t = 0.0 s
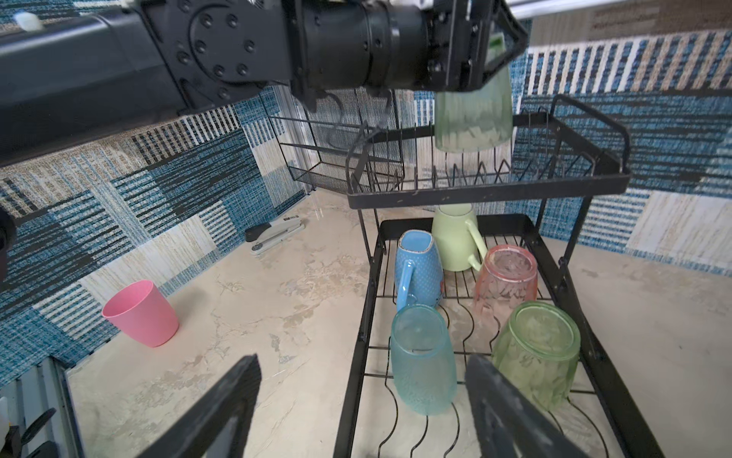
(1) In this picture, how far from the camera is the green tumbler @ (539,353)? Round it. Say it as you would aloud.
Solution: Ten inches
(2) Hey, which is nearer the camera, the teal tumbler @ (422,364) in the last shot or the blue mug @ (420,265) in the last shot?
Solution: The teal tumbler
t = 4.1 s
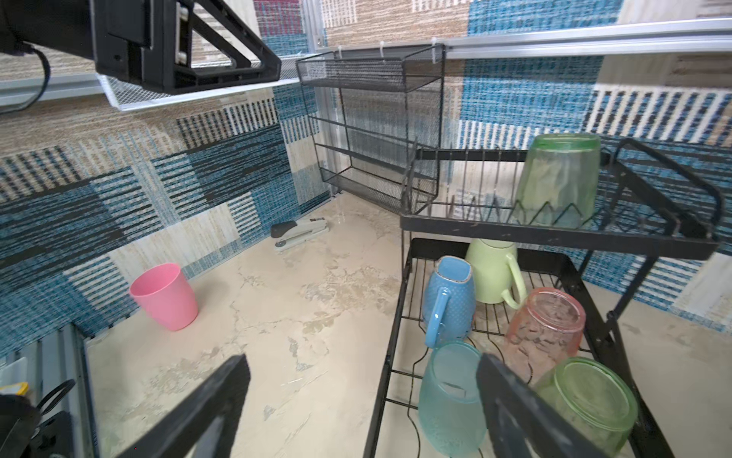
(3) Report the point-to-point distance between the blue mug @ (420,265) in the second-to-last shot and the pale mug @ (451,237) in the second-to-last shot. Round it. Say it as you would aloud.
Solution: Four inches
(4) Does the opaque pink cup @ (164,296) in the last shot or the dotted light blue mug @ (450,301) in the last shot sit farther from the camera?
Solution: The opaque pink cup
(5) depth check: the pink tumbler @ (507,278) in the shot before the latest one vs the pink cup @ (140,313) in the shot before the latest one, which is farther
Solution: The pink cup
